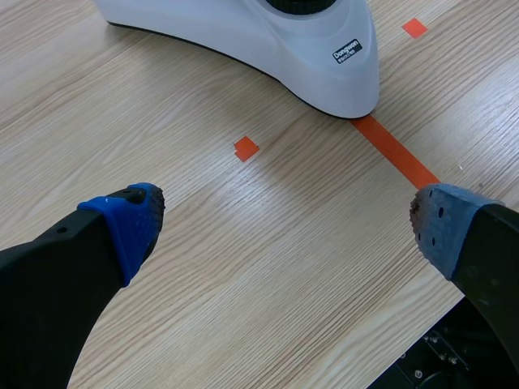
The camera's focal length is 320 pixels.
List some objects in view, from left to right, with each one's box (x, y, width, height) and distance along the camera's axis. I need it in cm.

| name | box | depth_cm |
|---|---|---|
| white plastic device base | [94, 0, 286, 118] | 24.5 |
| orange tape | [234, 136, 26, 26] | 29.0 |
| orange tape | [350, 115, 90, 74] | 27.9 |
| orange tape | [402, 19, 26, 20] | 32.1 |

